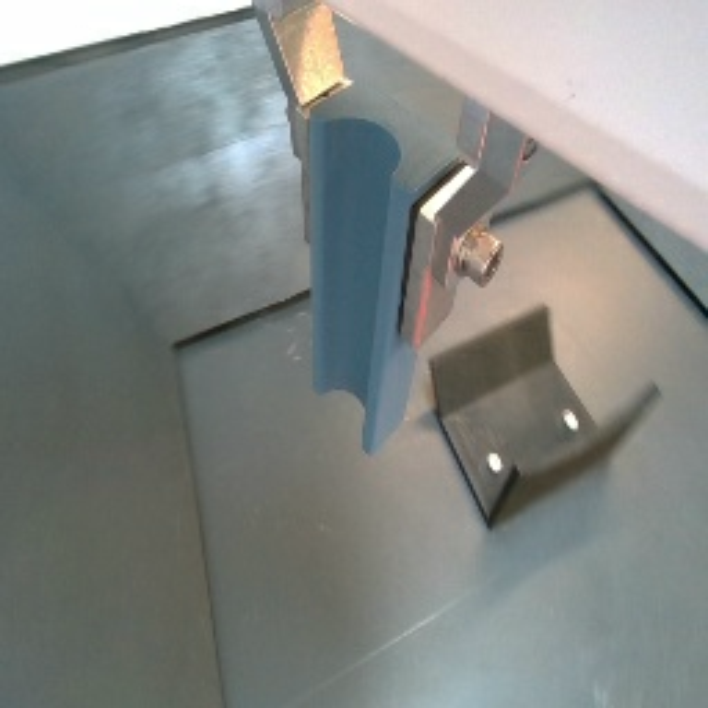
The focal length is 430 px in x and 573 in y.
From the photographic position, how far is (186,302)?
1.331 ft

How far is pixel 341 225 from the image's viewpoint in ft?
0.464

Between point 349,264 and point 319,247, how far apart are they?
1.2 centimetres

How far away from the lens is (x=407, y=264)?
118mm

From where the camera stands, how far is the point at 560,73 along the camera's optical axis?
0.066 metres

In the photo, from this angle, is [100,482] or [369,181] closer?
[369,181]

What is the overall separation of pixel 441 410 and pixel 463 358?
0.126ft

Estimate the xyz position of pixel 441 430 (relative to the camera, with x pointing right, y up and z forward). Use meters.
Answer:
(0.082, -0.047, 0.372)

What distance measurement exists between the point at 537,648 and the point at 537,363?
179 mm

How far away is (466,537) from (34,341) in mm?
330

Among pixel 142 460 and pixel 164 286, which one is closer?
pixel 142 460

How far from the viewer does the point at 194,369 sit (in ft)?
1.323

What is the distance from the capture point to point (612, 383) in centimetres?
39.2

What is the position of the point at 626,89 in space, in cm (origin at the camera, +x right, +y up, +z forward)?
(4.0, 2.9, 6.1)

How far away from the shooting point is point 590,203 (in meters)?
0.506

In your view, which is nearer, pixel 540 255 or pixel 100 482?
pixel 100 482

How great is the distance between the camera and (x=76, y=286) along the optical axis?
351 millimetres

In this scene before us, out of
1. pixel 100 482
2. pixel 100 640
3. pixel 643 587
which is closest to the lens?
pixel 100 640

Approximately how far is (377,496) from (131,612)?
18.0cm

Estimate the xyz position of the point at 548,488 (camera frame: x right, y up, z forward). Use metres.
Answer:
(0.157, -0.076, 0.333)

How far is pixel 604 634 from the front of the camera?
0.977ft

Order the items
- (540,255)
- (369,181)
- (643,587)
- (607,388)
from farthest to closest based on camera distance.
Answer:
(540,255), (607,388), (643,587), (369,181)

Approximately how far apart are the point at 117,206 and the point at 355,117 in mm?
339
